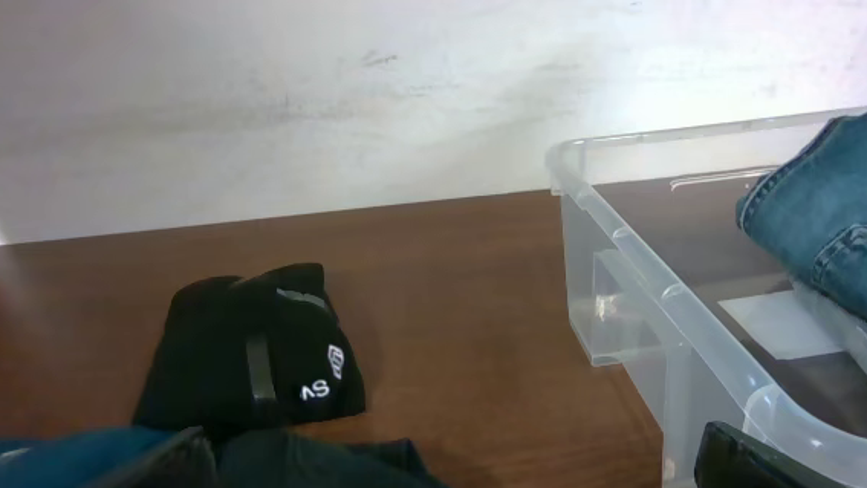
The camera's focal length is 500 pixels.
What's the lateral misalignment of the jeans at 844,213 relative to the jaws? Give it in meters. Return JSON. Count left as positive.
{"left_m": -0.239}
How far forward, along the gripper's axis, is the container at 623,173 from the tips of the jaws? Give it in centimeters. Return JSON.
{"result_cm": 27.5}
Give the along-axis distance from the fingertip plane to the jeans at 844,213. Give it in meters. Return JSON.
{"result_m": 0.220}
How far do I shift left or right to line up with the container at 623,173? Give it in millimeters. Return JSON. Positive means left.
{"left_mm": -116}
